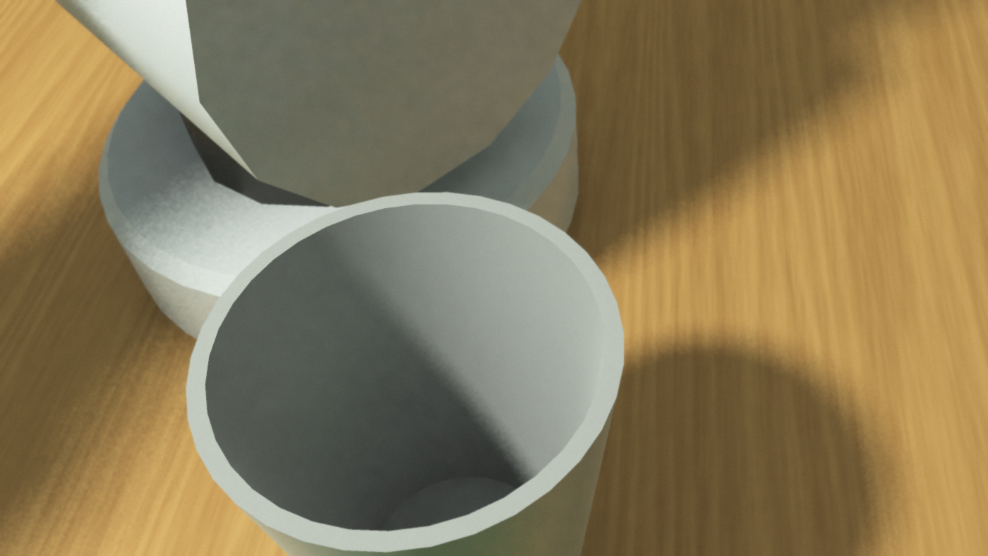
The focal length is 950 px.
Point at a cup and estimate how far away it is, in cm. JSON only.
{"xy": [412, 382], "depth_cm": 20.0}
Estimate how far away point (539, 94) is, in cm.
26.5
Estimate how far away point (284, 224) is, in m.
0.240
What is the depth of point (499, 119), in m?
0.232
